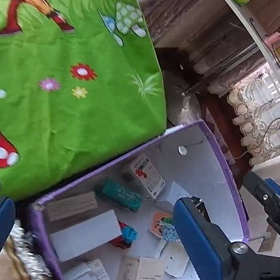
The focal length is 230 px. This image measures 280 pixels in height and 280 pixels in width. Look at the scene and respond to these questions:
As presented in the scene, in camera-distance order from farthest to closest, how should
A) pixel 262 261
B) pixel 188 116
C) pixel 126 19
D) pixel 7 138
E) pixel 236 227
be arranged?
pixel 188 116 → pixel 236 227 → pixel 126 19 → pixel 7 138 → pixel 262 261

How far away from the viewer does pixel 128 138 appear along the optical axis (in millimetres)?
276

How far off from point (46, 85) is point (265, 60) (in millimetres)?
1568

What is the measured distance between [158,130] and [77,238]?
175 mm

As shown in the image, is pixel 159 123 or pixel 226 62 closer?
pixel 159 123

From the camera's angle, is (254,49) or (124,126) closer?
(124,126)

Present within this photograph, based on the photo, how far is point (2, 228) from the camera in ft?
0.275

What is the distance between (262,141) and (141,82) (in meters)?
1.488

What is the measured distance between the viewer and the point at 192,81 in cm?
163.1

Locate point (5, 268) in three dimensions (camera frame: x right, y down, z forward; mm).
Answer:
(-88, 91, 122)

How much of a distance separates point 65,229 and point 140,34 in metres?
0.291

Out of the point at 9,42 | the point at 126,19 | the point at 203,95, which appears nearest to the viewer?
the point at 9,42

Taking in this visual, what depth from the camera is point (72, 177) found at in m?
0.224

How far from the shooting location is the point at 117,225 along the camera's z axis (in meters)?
0.269

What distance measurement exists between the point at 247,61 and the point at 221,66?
0.373 m

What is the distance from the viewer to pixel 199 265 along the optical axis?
0.083 meters

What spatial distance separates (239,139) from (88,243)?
1.648m

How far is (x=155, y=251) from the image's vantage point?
366mm

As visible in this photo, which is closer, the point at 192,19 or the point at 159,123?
the point at 159,123

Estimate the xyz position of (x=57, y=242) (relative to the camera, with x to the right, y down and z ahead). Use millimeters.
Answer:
(-82, 109, 215)

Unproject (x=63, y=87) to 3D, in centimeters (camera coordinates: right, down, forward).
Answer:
(-8.5, -5.9, 24.5)

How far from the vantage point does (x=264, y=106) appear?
1457 mm

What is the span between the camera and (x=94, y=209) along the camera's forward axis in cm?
32.4
